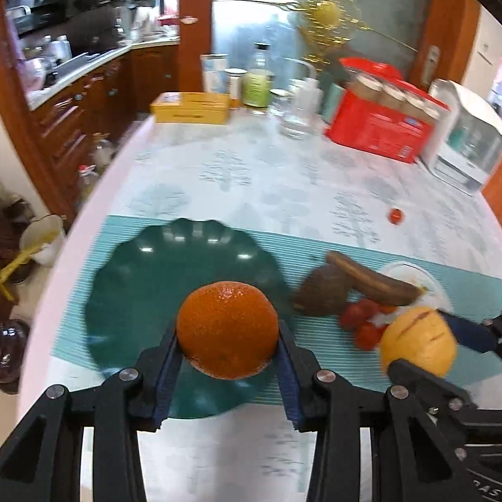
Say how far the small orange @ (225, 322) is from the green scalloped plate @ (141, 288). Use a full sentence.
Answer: The distance of the small orange @ (225, 322) from the green scalloped plate @ (141, 288) is about 22.3 centimeters.
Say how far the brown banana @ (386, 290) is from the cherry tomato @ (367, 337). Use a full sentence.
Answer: The distance of the brown banana @ (386, 290) from the cherry tomato @ (367, 337) is about 5.8 centimeters.
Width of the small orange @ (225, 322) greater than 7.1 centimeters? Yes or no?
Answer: No.
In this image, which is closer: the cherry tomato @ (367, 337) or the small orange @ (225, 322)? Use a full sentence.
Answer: When the cherry tomato @ (367, 337) and the small orange @ (225, 322) are compared by distance to the camera, the closer is the small orange.
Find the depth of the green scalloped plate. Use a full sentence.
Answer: The green scalloped plate lies at roughly 29.5 centimeters from the camera.
